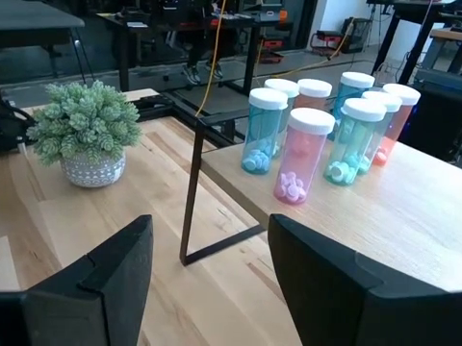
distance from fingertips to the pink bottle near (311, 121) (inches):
4.2
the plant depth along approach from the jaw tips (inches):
11.3
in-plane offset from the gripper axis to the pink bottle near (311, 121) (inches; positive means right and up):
2.4, 0.8
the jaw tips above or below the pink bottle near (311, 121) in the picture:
below
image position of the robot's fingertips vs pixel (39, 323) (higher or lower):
higher
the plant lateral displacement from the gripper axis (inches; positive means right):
-5.3
